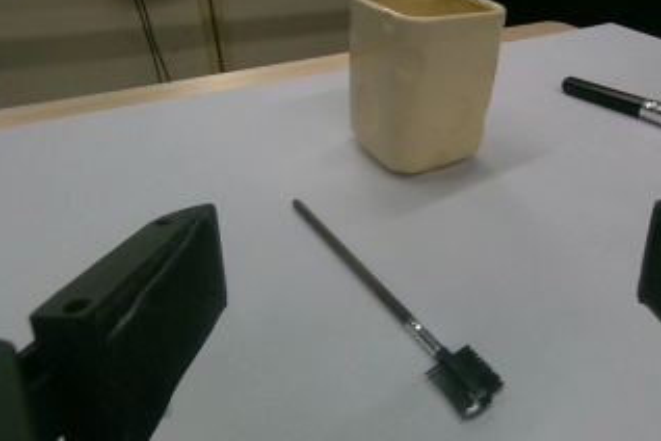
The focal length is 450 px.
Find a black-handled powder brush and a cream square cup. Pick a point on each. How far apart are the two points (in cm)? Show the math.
Black-handled powder brush: at (659, 113), depth: about 39.6 cm
Cream square cup: at (420, 78), depth: about 26.7 cm
Gap across the image: about 22.1 cm
Depth gap = 39.6 - 26.7 = 12.9 cm
Total distance = sqrt(gap across the image^2 + depth gap^2) = sqrt(22.1^2 + 12.9^2) = 25.6 cm
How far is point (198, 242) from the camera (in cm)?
8.1
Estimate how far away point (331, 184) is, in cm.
30.6
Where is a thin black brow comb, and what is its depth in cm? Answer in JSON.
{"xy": [466, 377], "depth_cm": 18.9}
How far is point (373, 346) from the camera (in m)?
0.206
